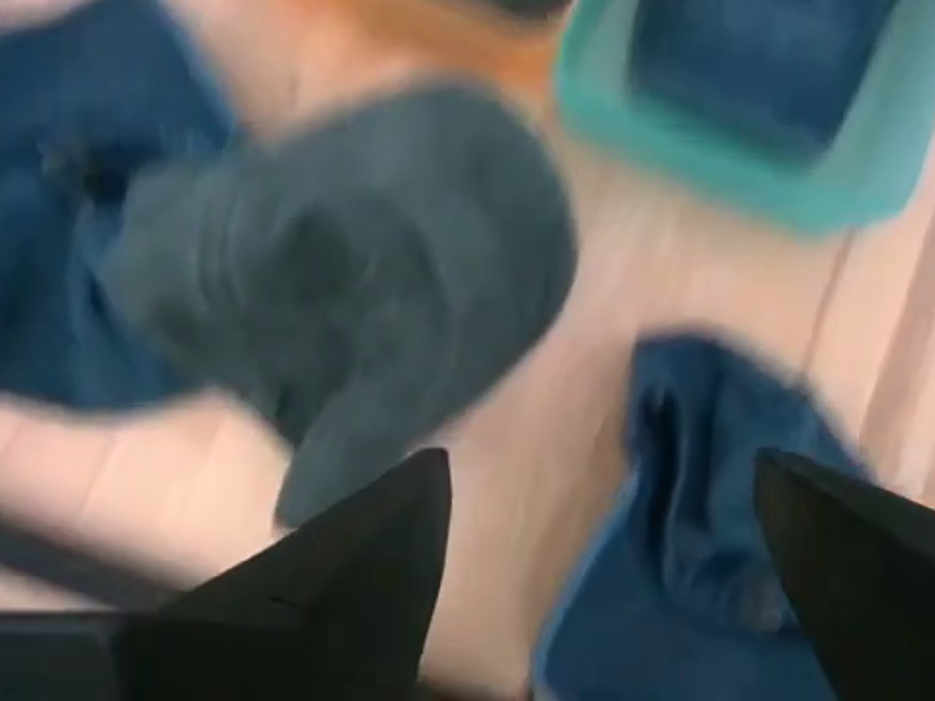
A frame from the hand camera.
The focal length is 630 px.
The breadth of the grey hat is about 19.6 centimetres.
